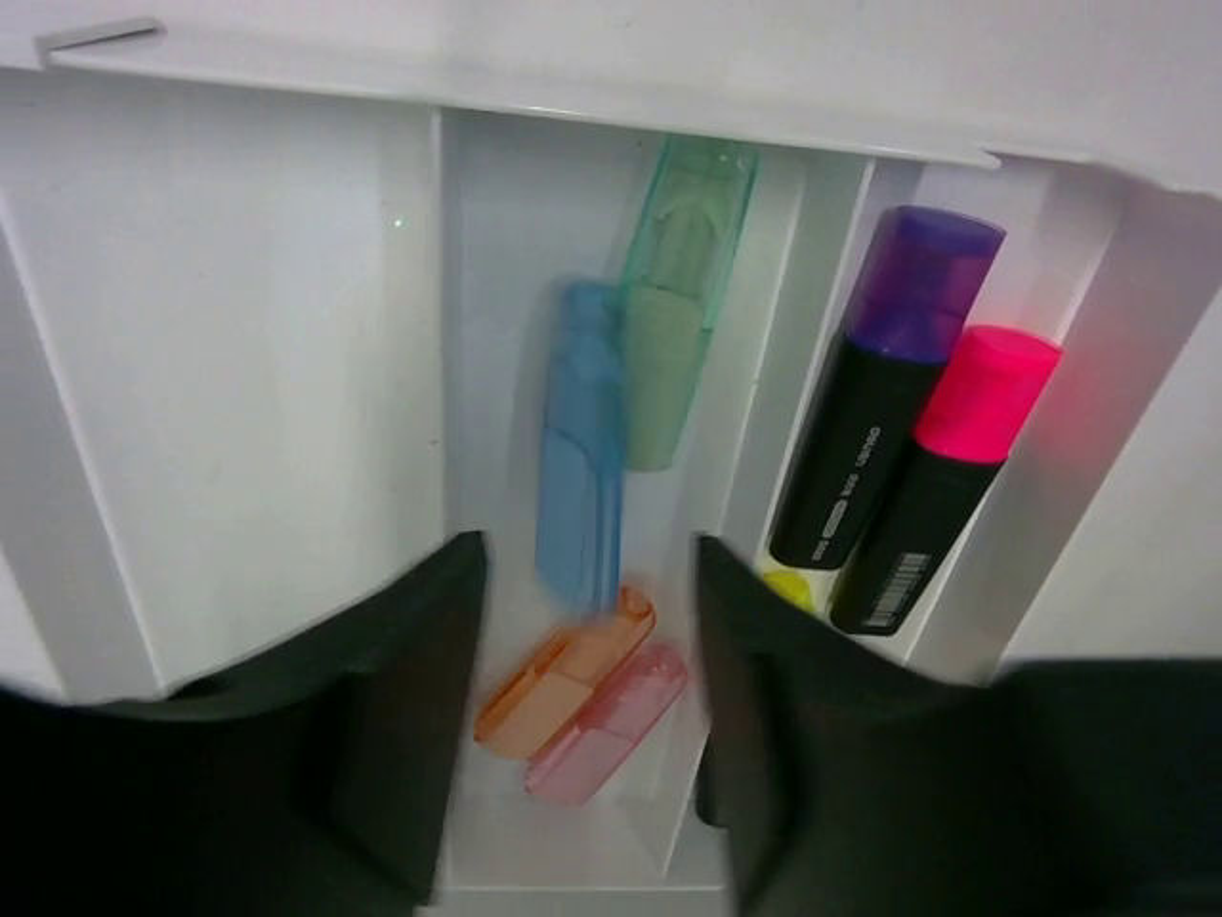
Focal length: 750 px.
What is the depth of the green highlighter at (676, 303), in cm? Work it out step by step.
Real size: about 2.3 cm
Edges: (623, 288), (716, 315)
Size in pixels = sqrt((716 - 623)^2 + (315 - 288)^2) = 97 px
Distance from the camera = focal length * real size / size in pixels = 750 * 2.3 / 97 = 17.8 cm
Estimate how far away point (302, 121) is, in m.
0.16
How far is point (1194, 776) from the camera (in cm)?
3.1
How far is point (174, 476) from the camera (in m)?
0.20
